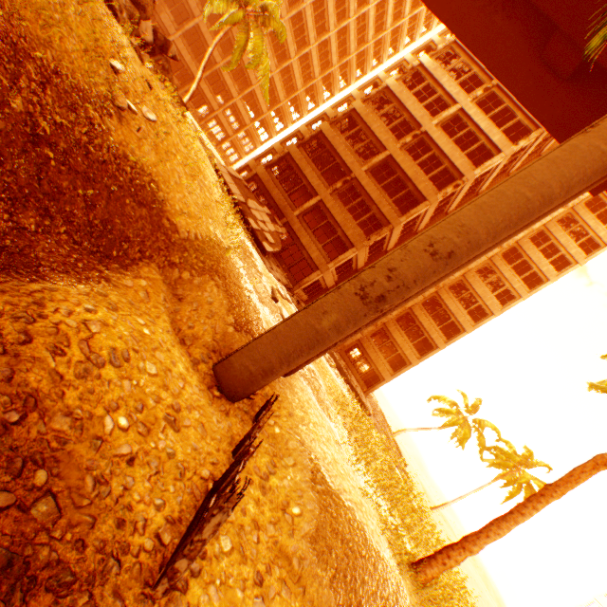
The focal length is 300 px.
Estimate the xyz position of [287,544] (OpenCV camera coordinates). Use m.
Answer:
(-0.33, 5.08, 6.39)

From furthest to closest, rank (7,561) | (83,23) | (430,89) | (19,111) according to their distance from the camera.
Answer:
(430,89), (83,23), (19,111), (7,561)

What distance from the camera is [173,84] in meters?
14.2

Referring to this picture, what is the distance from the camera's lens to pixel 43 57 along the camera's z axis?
5.20 m

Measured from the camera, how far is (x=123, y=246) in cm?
707

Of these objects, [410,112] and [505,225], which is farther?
[410,112]

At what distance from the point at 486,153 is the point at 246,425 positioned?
25624 millimetres

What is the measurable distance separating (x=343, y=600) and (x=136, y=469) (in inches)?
215

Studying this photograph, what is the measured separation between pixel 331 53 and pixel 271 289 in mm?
43770

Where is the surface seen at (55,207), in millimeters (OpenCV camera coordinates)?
(-4629, -1797, 5664)

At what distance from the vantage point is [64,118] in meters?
5.65

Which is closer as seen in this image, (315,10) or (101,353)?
(101,353)

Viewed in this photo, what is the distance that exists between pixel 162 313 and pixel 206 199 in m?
4.90

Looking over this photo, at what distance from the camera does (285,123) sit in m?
48.9

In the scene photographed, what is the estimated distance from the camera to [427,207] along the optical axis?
70.6 ft

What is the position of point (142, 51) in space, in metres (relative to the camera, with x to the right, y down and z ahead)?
(-6.48, -10.14, 12.23)

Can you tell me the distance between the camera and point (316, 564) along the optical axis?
650 cm

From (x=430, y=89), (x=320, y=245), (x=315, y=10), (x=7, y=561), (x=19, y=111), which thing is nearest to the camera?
(x=7, y=561)

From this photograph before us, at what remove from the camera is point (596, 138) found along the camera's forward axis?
7.27 metres

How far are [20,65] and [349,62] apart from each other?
52.8m

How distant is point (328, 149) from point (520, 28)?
12407 millimetres

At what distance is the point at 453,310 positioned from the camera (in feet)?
96.8

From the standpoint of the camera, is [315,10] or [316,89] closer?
[315,10]
